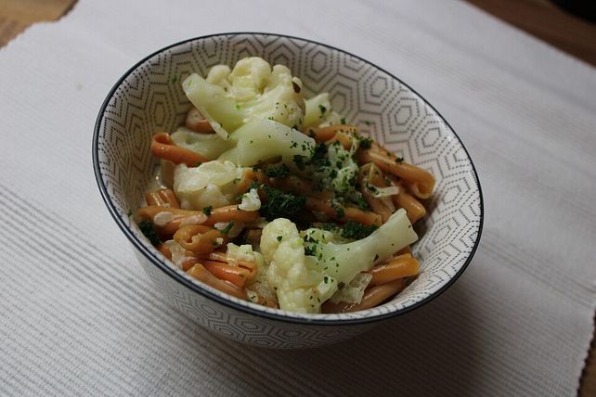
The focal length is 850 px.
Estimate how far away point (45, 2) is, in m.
0.43
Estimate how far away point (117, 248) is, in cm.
34.8
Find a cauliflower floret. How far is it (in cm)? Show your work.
Position in the image: (328, 261)
Edge pixels: (268, 275), (417, 236)
Span in pixels = sqrt((417 - 268)^2 + (275 - 236)^2) = 154 px
Actual span ≈ 5.5 cm
Distance from the camera = focal length * actual span / span in pixels = 850 * 5.5 / 154 = 30.4 cm
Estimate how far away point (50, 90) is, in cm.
38.8
